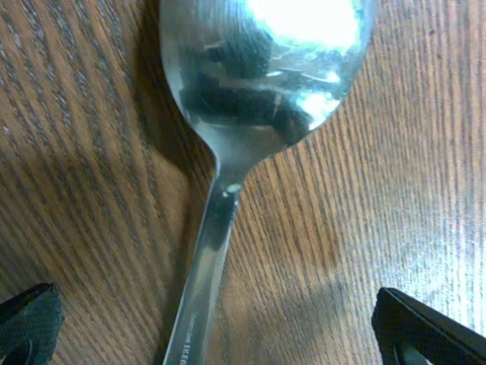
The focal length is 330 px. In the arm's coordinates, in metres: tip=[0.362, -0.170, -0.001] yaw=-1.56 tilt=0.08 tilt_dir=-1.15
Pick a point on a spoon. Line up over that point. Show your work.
Spoon: at (263, 56)
Spot straight below the gripper: (212, 289)
Error right in the picture ~ 0.009 m
Error up in the picture ~ 0.067 m
Picture right, in the arm's axes = (cos(yaw), sin(yaw)) = (cos(-1.56), sin(-1.56)) = (0.011, -1.000)
Picture up, in the arm's axes = (-sin(yaw), cos(yaw)) = (1.000, 0.011)
Move = error right * picture right + error up * picture up = 0.009 * (0.011, -1.000) + 0.067 * (1.000, 0.011) = (0.067, -0.008) m
Target = tip + move = (0.362, -0.170) + (0.067, -0.008) = (0.429, -0.178) m
Distance to move = sqrt(0.067**2 + (-0.008)**2) = 0.067 m
Lined up before moving (within 0.02 m)? 0.067 >= 0.02, so no
